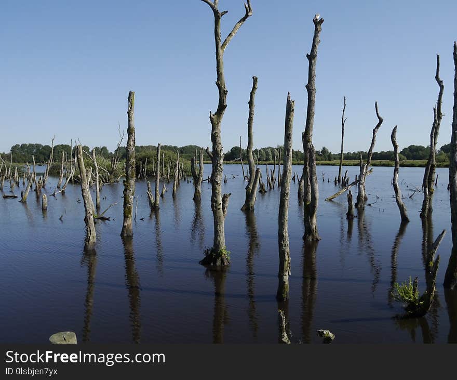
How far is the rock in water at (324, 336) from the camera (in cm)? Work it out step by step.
Edge pixels: (316, 334), (334, 334)
Real span ≈ 28.8 cm
Span in the image = 334 − 316 = 18 px
Focal length ≈ 400 px
Depth = focal length × real span / span in the image = 400 × 28.8 / 18 = 640.0 cm
